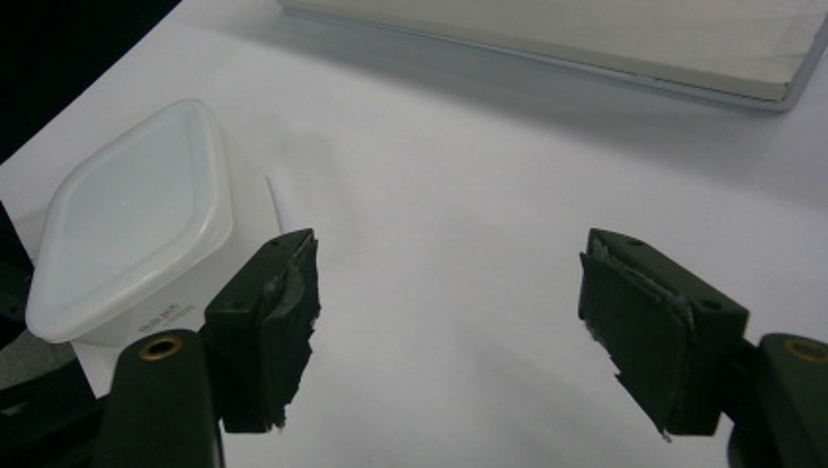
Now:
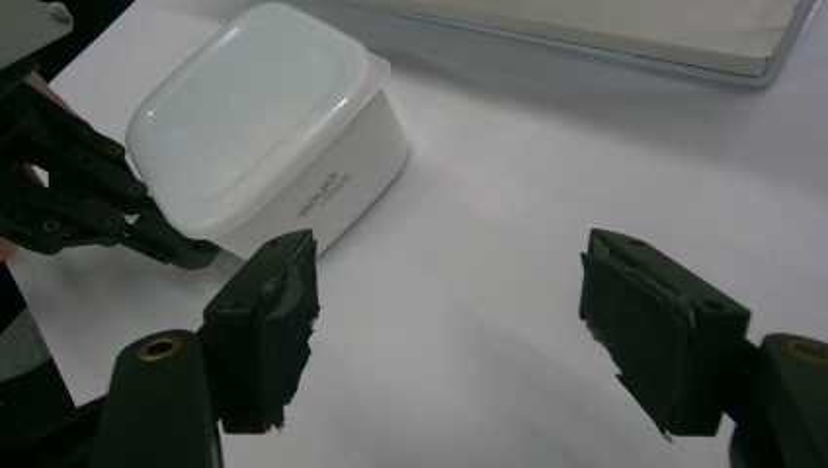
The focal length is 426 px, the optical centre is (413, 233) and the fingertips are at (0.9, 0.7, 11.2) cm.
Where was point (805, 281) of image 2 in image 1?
[823, 299]
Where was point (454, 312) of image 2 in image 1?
[453, 319]
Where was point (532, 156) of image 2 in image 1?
[538, 169]
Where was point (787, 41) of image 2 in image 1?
[807, 68]
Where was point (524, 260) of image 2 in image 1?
[524, 268]
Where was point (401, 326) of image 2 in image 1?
[400, 333]
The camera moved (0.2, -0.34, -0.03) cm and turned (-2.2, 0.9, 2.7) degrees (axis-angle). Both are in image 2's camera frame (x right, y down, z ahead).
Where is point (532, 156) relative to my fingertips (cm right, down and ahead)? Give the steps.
Match in image 1: (538, 169)
Lens distortion: small
Corrected for the turn = (538, 169) rotated by (2.2, -0.9, -2.7) degrees = (528, 147)
Shift in y = 147 - 156 = -9 px, too small to triangulate
Depth by eye: about 20.3 cm
Right of the camera = (x - centre x) * depth / focal length = (532 - 413) * 20.3 / 426 = 5.7 cm
Down from the camera = (y - centre y) * depth / focal length = (156 - 233) * 20.3 / 426 = -3.7 cm
Offset = (right, down, depth) - fingertips = (5.7, -3.7, 20.3) - (0.9, 0.7, 11.2) = (4.8, -4.4, 9.1) cm
Would the fingertips close on that exact spot? no
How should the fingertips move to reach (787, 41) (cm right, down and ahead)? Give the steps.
Match in image 1: (807, 68)
Lens distortion: small
Corrected for the turn = (807, 68) rotated by (2.2, -0.9, -2.7) degrees = (793, 33)
Shift in y = 33 - 41 = -8 px, too small to triangulate
Depth by eye: about 17.1 cm
Right of the camera: about 15.2 cm
Down from the camera: about -7.8 cm
Offset = (right, down, depth) - fingertips = (15.2, -7.8, 17.1) - (0.9, 0.7, 11.2) = (14.3, -8.5, 5.9) cm
Would the fingertips close on that exact spot? no
